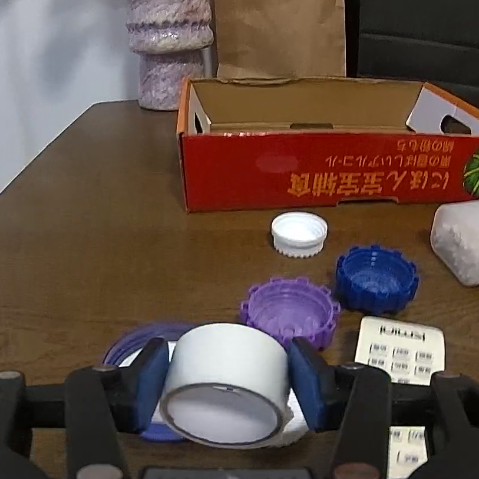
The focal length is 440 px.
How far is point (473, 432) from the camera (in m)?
0.066
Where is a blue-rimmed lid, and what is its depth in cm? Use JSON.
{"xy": [377, 281], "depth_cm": 26.5}
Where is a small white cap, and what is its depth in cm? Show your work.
Pixel: (299, 235)
Endpoints: (272, 235), (326, 235)
Apparent span = 326 - 272 = 54 px
Actual span: about 3.9 cm
Distance from the camera = focal length * actual span / apparent span = 440 * 3.9 / 54 = 31.8 cm
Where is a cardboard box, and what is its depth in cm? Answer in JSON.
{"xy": [299, 142], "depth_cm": 33.6}
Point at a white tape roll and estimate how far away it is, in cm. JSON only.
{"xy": [227, 379], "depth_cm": 12.4}
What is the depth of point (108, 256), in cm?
31.6
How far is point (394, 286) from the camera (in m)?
0.258
